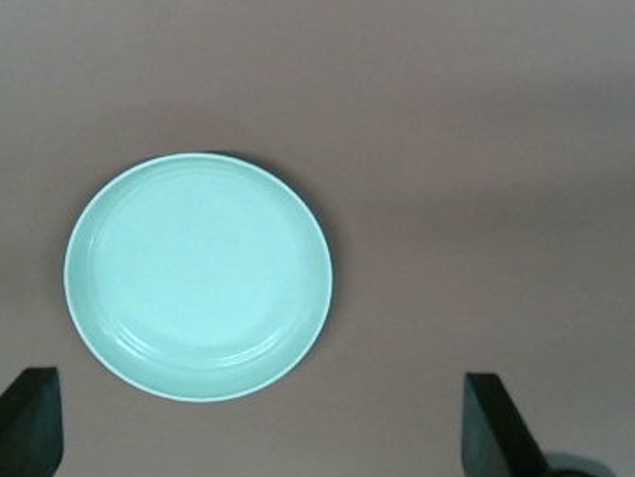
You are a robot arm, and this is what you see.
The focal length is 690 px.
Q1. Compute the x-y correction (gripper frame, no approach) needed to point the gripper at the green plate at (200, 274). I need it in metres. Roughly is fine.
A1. You'd move 0.07 metres left and 0.09 metres down.

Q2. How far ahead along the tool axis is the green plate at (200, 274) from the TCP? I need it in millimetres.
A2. About 360 millimetres, forward only.

